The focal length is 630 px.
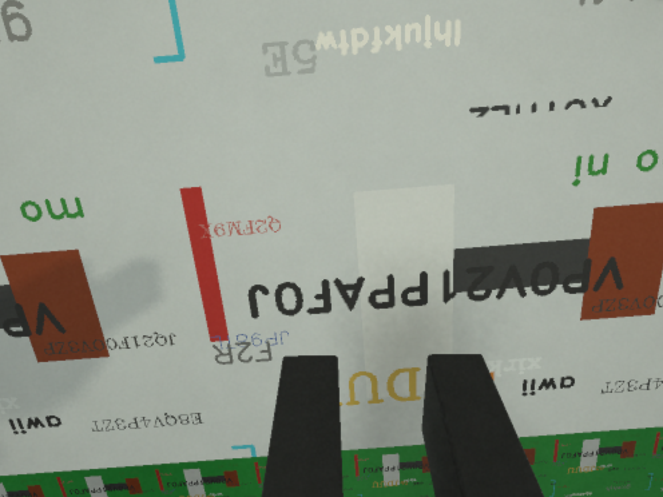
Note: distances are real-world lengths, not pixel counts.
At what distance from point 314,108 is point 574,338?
0.161 metres

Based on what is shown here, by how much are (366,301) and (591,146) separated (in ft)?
0.369

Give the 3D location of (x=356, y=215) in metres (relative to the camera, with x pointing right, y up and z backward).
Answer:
(0.010, 0.014, -0.261)

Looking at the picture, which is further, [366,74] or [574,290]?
[574,290]

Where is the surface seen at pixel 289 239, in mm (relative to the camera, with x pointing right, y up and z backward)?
(-18, 4, -266)

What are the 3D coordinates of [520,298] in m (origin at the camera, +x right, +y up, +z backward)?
(0.084, -0.022, -0.282)

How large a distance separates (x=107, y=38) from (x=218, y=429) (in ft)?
0.618

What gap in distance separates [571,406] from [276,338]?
0.492 feet

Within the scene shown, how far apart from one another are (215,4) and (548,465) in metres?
1.268

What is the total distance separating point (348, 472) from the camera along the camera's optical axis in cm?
126.8

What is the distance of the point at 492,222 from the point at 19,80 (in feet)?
0.633

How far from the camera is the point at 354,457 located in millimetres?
1250

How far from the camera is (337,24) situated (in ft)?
0.744

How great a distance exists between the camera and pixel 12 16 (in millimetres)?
223

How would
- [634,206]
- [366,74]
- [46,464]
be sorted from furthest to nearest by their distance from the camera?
[46,464] > [634,206] > [366,74]

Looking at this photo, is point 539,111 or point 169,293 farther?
point 169,293

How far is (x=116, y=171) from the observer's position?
0.250m

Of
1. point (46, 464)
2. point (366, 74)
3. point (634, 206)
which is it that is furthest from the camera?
point (46, 464)

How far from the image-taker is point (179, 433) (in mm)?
313

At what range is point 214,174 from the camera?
251mm

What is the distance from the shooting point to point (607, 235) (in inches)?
10.57

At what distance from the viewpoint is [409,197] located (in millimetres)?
258

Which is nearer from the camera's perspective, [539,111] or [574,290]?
[539,111]
